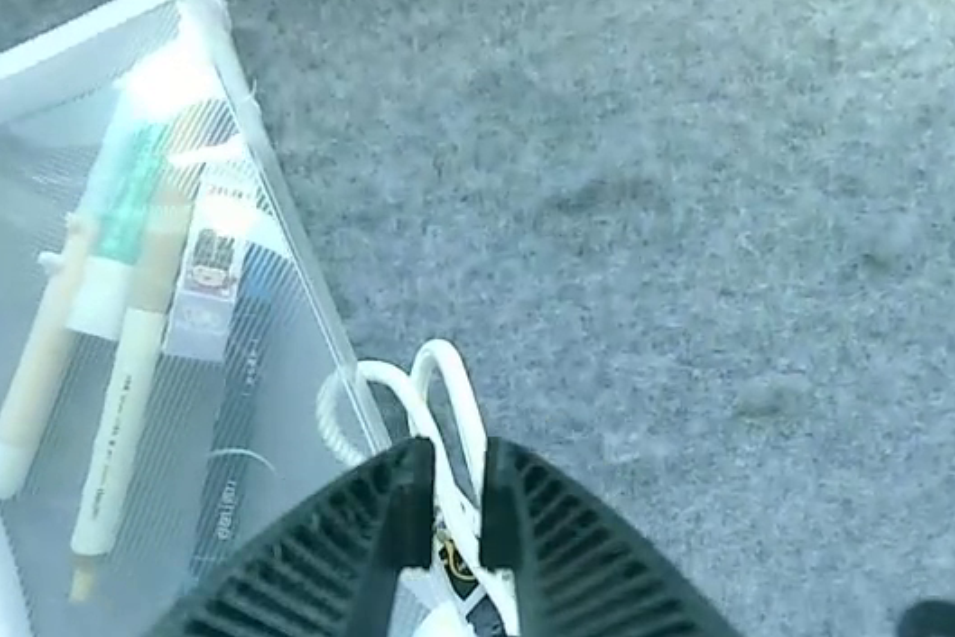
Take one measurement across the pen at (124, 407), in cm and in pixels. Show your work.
Real span ≈ 12.6 cm
Opposite edges: (80, 600), (179, 169)
Apparent span = √((179 - 80)² + (600 - 169)²) = 442 px
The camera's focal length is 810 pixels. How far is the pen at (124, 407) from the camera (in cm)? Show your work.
Distance = focal length · real span / apparent span = 810 · 12.6 / 442 = 23.1 cm
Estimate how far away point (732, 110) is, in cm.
24.7
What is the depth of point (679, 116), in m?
0.25
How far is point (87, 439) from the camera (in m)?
0.23
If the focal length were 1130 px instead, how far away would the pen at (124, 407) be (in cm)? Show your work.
Distance = focal length · real span / apparent span = 1130 · 12.6 / 442 = 32.2 cm
